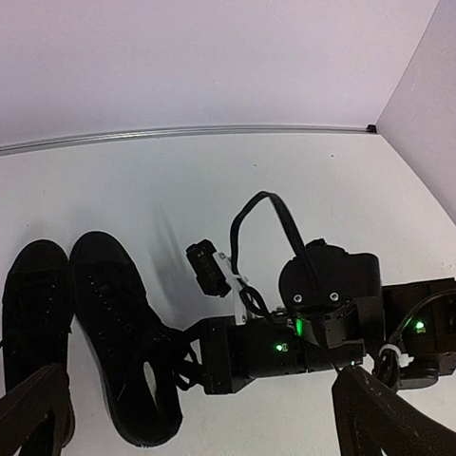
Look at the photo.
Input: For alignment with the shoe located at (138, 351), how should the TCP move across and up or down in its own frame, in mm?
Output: 67 millimetres to the left, 158 millimetres down
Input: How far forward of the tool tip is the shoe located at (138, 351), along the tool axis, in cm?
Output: 15.3 centimetres
